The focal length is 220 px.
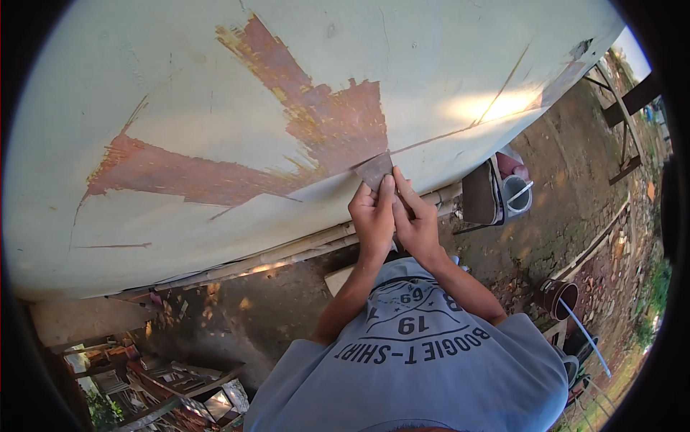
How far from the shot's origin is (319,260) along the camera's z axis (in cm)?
170.3

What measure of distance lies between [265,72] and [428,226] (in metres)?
0.30

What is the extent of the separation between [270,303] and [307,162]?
189.2cm

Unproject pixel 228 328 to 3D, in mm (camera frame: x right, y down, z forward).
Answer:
(-1266, 1301, 1944)

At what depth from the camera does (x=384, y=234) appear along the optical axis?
1.071ft

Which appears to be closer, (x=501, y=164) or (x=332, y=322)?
(x=332, y=322)

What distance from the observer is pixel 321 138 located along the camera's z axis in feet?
0.71

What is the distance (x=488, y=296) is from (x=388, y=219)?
0.834ft

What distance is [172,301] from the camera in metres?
2.13

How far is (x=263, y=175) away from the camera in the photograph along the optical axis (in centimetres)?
25.7

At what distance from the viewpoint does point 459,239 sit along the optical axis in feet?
4.97

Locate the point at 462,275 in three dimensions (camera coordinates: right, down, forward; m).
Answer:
(0.212, 0.116, 0.340)

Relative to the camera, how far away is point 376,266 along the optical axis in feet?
1.14

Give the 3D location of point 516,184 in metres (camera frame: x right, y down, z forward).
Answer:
(0.925, -0.137, 0.913)

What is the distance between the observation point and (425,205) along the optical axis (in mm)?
320

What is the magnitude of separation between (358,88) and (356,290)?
0.31 metres

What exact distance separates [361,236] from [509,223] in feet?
5.53

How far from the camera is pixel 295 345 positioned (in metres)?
0.35

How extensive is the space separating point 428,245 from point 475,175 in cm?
72.4
